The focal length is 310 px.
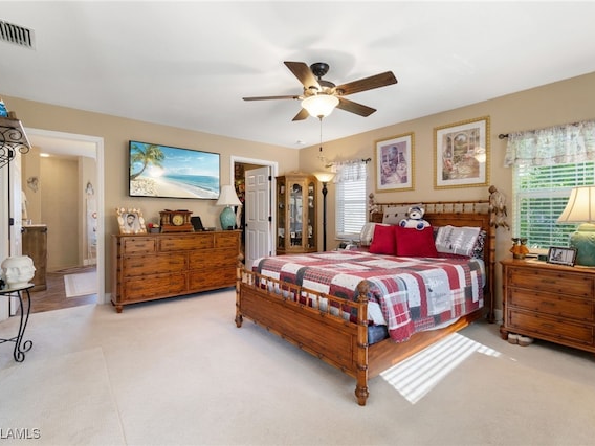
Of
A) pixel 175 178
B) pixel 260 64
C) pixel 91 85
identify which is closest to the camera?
pixel 260 64

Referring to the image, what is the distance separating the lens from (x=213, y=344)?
2985 millimetres

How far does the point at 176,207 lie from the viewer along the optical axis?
498 cm

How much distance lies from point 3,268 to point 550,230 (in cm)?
524

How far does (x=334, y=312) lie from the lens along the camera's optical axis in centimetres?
238

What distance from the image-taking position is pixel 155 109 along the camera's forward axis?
411 centimetres

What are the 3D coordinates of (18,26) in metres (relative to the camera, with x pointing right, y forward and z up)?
(-2.09, 2.34, 1.47)

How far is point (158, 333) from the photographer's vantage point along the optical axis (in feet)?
10.8

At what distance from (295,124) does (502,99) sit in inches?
106

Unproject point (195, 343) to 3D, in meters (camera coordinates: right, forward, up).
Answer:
(-0.99, 3.00, -1.18)

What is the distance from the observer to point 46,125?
393 centimetres

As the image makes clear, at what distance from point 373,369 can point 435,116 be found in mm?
3498

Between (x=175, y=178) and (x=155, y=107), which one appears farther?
(x=175, y=178)

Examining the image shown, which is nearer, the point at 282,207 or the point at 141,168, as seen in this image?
the point at 141,168

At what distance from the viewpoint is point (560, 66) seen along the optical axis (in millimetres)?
2863

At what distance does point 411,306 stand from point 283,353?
1.22 metres

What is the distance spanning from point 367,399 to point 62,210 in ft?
26.2

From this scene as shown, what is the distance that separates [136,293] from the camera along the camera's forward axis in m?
4.10

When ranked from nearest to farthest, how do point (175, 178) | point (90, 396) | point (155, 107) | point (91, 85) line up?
1. point (90, 396)
2. point (91, 85)
3. point (155, 107)
4. point (175, 178)

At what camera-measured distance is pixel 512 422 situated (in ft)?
6.05

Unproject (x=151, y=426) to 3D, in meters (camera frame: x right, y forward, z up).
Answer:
(-0.87, 1.84, -1.21)

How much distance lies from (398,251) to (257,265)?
1.78m

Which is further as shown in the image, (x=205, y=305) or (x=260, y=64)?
(x=205, y=305)
